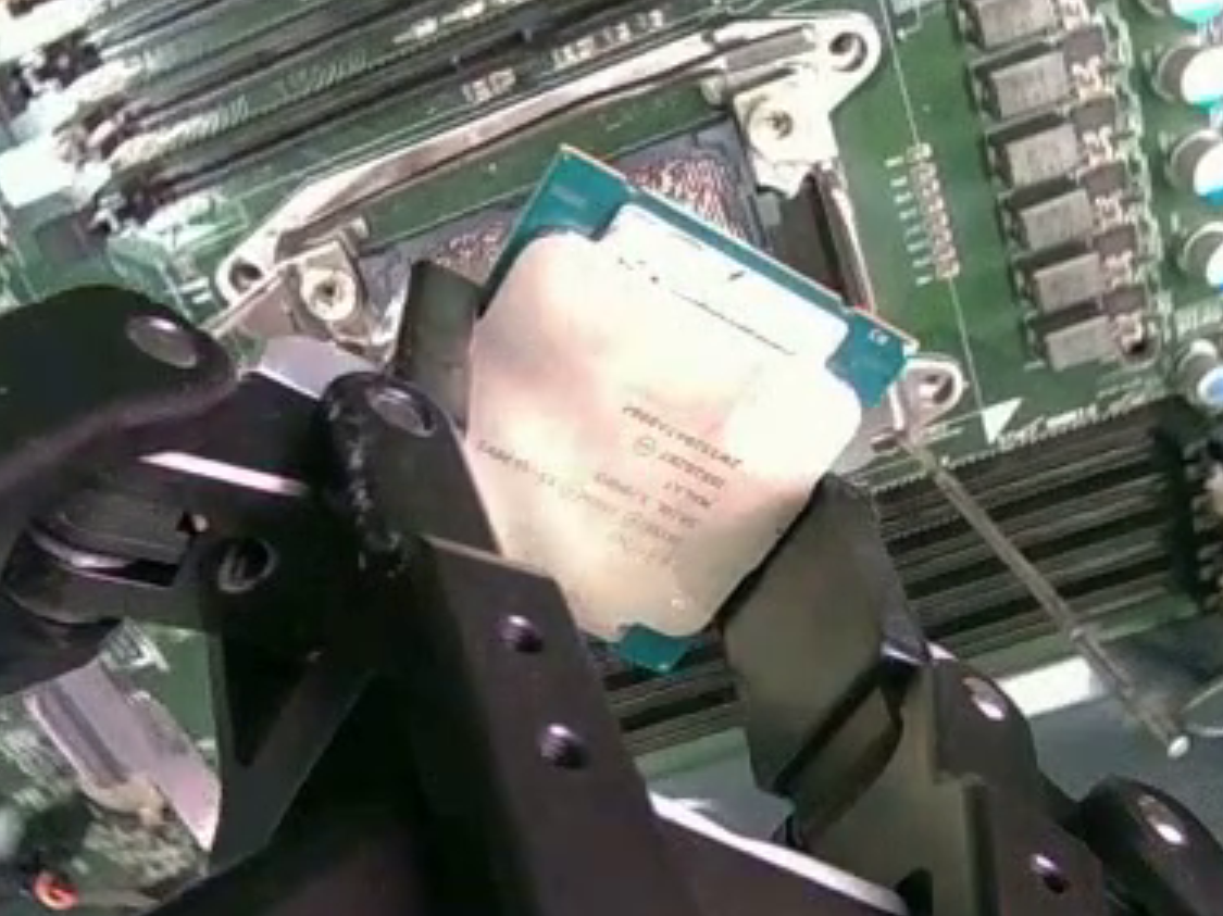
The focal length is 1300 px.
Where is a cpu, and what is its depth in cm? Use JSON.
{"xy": [670, 448], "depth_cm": 14.4}
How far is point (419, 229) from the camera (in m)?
0.193
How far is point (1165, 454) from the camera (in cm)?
20.8
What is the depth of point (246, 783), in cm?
10.3
